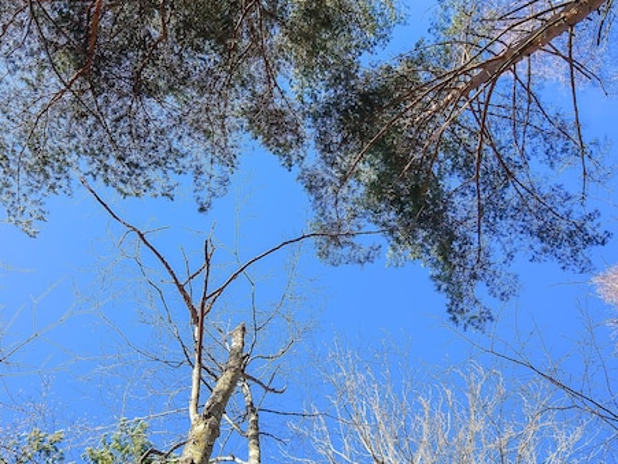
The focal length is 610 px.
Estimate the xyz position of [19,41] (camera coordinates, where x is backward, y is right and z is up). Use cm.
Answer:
(-504, -242, 160)

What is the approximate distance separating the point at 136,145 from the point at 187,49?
3.20ft

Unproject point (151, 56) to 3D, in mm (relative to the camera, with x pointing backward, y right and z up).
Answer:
(-5213, -1362, 1518)

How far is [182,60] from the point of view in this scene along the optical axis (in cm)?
544

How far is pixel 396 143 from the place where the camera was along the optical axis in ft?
18.7

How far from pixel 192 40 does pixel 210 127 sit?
2.60ft

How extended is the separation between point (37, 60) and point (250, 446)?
3.66 metres

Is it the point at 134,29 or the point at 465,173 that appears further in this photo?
the point at 465,173

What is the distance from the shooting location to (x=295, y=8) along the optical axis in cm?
583

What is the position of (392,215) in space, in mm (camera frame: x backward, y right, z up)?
(-6042, 831, 166)

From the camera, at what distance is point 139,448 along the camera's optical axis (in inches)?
292

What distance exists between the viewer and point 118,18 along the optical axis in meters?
5.06

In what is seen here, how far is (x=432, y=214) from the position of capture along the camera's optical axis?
593cm

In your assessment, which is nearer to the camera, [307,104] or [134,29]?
[134,29]

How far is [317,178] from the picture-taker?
6350mm

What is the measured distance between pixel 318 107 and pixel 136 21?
1900mm

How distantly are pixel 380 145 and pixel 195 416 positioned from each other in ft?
11.4

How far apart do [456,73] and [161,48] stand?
2.66m

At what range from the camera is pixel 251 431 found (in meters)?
3.76

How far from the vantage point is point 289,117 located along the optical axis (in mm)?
6070
